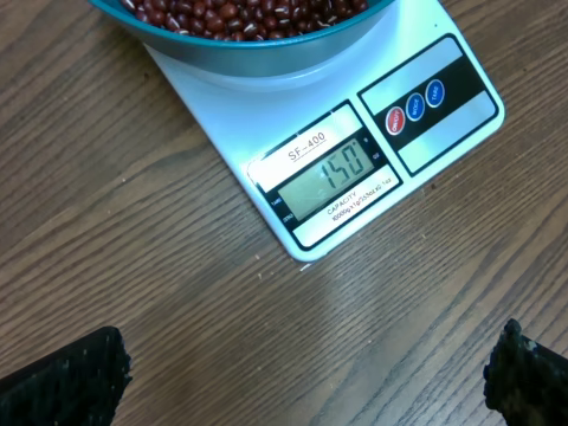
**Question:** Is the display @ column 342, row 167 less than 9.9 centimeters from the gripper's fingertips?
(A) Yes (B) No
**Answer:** (B)

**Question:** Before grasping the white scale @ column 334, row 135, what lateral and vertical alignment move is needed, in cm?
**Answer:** right: 1.0 centimeters and up: 1.8 centimeters

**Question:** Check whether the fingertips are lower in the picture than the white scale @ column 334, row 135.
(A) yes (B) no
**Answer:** (A)

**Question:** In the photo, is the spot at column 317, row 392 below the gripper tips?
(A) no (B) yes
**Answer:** (B)

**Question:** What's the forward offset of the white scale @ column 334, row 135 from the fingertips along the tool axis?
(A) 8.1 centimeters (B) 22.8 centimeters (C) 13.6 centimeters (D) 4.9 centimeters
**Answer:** (C)

